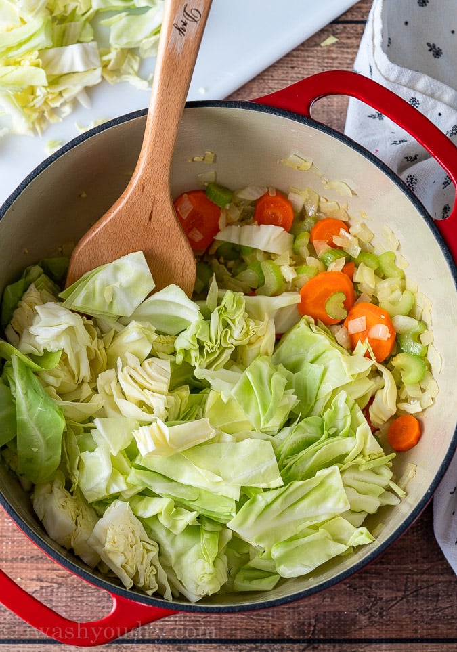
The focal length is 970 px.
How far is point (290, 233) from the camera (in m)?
0.560
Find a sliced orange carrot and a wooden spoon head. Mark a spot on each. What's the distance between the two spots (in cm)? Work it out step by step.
Sliced orange carrot: pixel (371, 329), depth ~ 53.7 cm
Wooden spoon head: pixel (138, 237), depth ~ 51.3 cm
Offset across the image ~ 13.6 cm
Depth offset = 53.7 - 51.3 = 2.4 cm
Total distance = sqrt(offset across the image**2 + depth offset**2) = sqrt(13.6**2 + 2.4**2) = 13.8 cm
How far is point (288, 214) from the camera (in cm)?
55.2
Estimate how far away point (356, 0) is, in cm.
57.8
